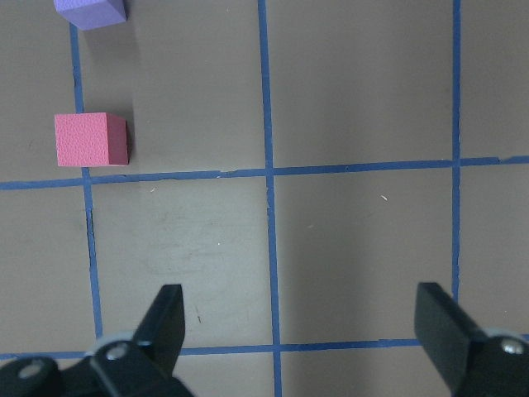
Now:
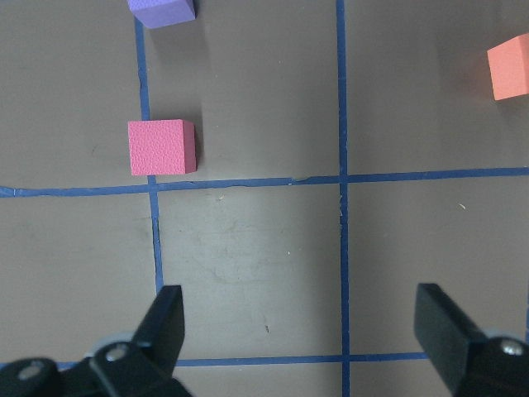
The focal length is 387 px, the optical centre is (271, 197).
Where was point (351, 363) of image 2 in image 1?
[282, 353]
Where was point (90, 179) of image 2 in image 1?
[27, 173]
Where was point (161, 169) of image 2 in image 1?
[86, 159]
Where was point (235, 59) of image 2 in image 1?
[164, 58]
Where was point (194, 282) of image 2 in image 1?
[127, 273]
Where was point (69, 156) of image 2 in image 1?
[7, 151]
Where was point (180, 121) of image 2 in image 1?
[104, 114]
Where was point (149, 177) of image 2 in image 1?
[82, 170]
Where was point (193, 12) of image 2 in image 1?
[123, 14]
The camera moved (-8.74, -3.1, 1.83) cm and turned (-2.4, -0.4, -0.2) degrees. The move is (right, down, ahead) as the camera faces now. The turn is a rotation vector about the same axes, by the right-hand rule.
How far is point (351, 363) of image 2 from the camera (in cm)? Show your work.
In image 1: (282, 353)
Lens distortion: small
Without the rotation = (282, 353) rotated by (2.4, 0.4, 0.2) degrees = (284, 335)
Parallax in x = 284 - 351 = -67 px
Pixels from centre = 284 - 271 = 13 px
Depth = (focal length × move right - pixels from centre × move ahead) / parallax = (387 × (-8.74) - 13 × 1.83) / (-67) = (-3382.38 - 23.79) / (-67) = -3406.17 / (-67) = 50.8 cm
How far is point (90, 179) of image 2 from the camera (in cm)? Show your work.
In image 1: (27, 173)
Lens distortion: small
Without the rotation = (27, 173) rotated by (2.4, 0.4, 0.2) degrees = (30, 156)
Parallax in x = 30 - 90 = -60 px
Pixels from centre = 30 - 271 = -241 px
Depth = (focal length × move right - pixels from centre × move ahead) / parallax = (387 × (-8.74) - (-241) × 1.83) / (-60) = (-3382.38 - (-441.03)) / (-60) = -2941.35 / (-60) = 49.0 cm
